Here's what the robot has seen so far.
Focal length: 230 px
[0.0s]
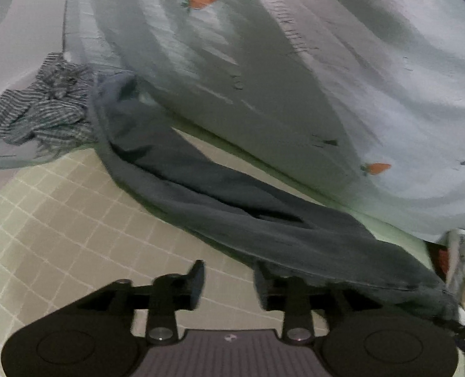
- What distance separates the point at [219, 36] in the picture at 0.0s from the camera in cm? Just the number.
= 36.1
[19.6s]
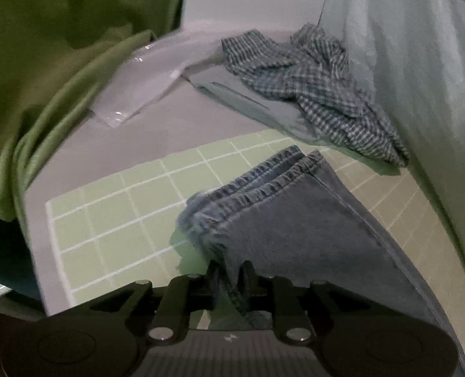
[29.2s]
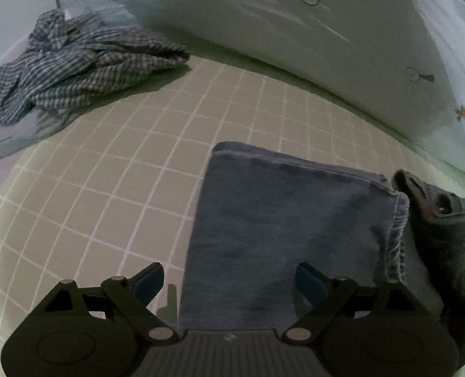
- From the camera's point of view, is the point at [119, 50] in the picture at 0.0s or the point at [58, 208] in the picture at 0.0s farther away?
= point at [119, 50] in the picture at 0.0s
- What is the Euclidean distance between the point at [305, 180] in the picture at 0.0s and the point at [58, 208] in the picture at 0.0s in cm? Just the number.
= 49.3
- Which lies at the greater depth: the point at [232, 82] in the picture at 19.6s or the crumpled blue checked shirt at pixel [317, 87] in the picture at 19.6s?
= point at [232, 82] in the picture at 19.6s
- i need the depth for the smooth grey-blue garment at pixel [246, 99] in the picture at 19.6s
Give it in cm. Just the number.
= 32.5
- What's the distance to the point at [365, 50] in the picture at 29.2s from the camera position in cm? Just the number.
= 25.8
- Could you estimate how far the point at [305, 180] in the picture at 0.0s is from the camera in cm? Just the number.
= 51.1
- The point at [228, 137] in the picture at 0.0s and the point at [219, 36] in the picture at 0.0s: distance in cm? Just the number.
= 22.1
